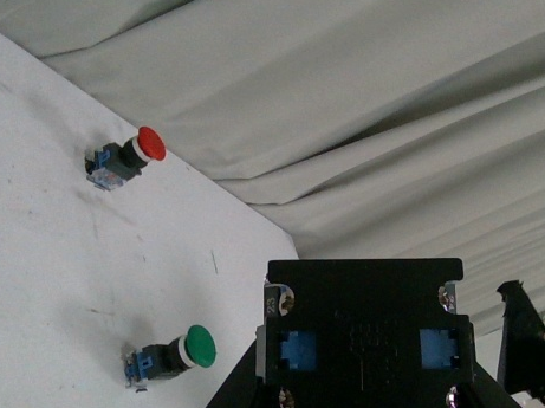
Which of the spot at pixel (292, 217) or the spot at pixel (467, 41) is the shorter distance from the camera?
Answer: the spot at pixel (467, 41)
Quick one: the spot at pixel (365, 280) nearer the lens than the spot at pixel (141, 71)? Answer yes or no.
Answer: yes
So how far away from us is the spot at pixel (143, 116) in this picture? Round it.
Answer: 61 centimeters
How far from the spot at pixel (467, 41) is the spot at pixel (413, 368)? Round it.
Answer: 60 centimeters
